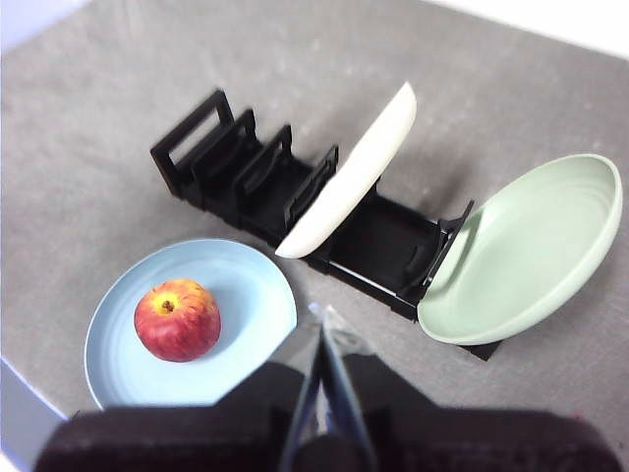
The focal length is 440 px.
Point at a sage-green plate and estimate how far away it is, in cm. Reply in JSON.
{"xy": [523, 255], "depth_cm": 38.9}
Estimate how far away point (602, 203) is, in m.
0.33
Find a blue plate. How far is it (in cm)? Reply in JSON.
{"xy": [252, 292], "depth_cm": 46.3}
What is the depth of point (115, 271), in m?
0.49
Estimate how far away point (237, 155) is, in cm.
53.5
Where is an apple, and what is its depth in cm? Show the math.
Pixel: (178, 315)
Endpoints: (161, 284), (194, 358)
Span in the image = sqrt((194 - 161)**2 + (358 - 284)**2) = 81 px
Actual span ~ 7.2 cm
Depth = focal length * actual span / span in the image = 440 * 7.2 / 81 = 39.1 cm
